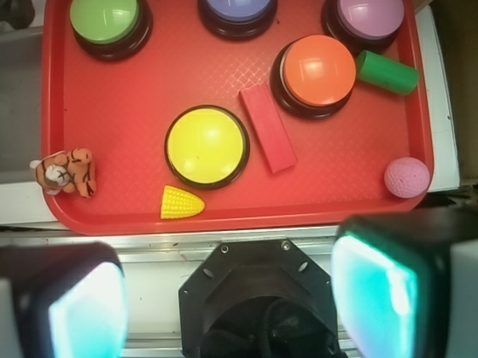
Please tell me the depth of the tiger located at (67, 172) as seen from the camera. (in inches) approx. 10.3 in
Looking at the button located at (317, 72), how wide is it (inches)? approx. 2.8 in
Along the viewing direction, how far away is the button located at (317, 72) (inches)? approx. 10.3 in
